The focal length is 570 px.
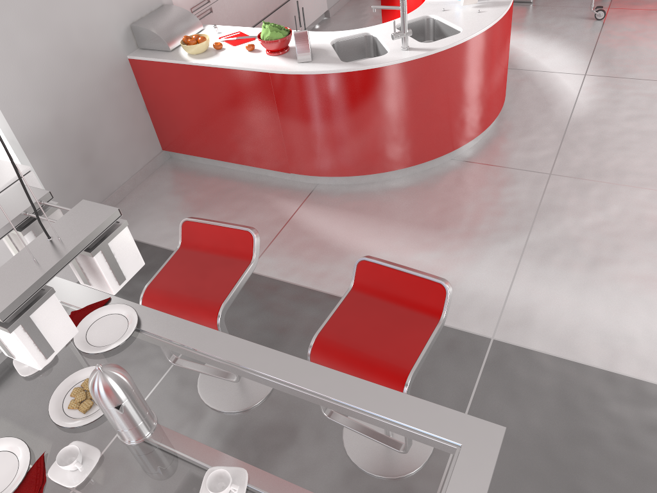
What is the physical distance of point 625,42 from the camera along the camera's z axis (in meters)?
5.14

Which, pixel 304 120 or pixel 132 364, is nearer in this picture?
pixel 132 364

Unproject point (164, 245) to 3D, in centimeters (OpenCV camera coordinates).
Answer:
(-110, -1, 381)

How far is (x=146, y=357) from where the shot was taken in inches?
70.5

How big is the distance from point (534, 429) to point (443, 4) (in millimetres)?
2930

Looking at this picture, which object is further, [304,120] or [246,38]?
[246,38]

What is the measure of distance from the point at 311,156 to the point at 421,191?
79 centimetres

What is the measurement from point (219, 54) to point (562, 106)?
105 inches

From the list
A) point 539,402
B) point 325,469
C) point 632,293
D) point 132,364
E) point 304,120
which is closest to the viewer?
point 325,469

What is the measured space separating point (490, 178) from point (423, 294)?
6.68 ft

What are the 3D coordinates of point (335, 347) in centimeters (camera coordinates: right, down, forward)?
(3, 37, 206)

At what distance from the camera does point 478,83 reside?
3845 millimetres

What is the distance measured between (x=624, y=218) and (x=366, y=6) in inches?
172

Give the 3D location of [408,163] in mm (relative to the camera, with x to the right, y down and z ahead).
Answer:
(553, -575, 3936)

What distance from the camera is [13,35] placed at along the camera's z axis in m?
3.30

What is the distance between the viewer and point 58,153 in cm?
374

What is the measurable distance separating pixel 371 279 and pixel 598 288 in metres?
1.53

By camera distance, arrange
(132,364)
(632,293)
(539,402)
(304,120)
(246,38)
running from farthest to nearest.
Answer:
(246,38)
(304,120)
(632,293)
(539,402)
(132,364)

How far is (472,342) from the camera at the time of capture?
9.51ft

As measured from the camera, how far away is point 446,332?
297 centimetres

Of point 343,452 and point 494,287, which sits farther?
point 494,287

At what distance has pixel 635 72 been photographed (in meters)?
4.72

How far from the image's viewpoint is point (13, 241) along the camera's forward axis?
122cm
